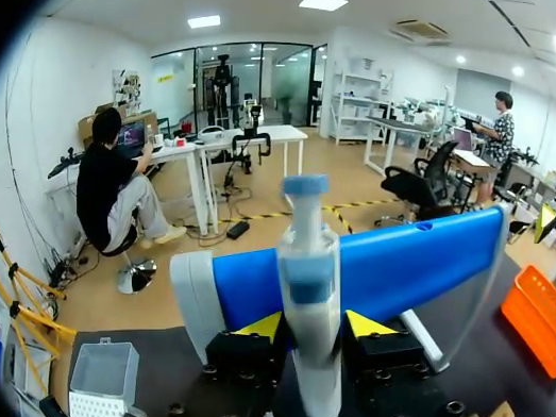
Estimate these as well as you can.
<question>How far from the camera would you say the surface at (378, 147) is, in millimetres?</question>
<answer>4116 mm</answer>
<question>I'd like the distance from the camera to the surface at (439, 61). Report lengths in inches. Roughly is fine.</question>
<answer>141 in</answer>
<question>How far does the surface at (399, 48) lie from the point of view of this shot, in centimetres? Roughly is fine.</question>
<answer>342 cm</answer>
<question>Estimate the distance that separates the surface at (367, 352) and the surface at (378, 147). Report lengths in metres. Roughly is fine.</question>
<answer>4.69 m</answer>
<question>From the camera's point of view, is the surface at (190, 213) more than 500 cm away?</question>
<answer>no</answer>
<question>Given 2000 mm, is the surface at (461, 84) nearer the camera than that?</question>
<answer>no</answer>
